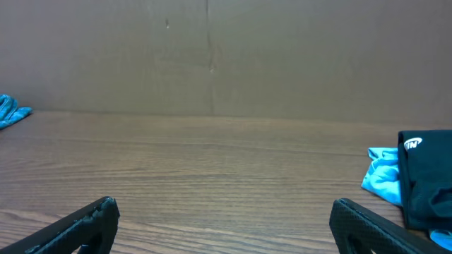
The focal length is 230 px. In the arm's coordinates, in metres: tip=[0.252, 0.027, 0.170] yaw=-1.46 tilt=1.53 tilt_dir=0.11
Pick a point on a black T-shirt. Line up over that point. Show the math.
Black T-shirt: at (427, 176)
Where the gripper would land: below the picture
Offset right in the picture ≈ 0.261 m
Offset up in the picture ≈ 0.164 m
Picture right, in the arm's axes = (cos(yaw), sin(yaw)) = (cos(-1.46), sin(-1.46)) = (0.111, -0.994)
Picture up, in the arm's axes = (-sin(yaw), cos(yaw)) = (0.994, 0.111)
Move = offset right × picture right + offset up × picture up = 0.261 × (0.111, -0.994) + 0.164 × (0.994, 0.111) = (0.192, -0.241) m
Target = tip + move = (0.252, 0.027) + (0.192, -0.241) = (0.444, -0.214) m
Distance to move = √(0.192² + (-0.241)²) = 0.308 m
Lined up before the move (within 0.02 m)? 0.308 ≥ 0.02, so no
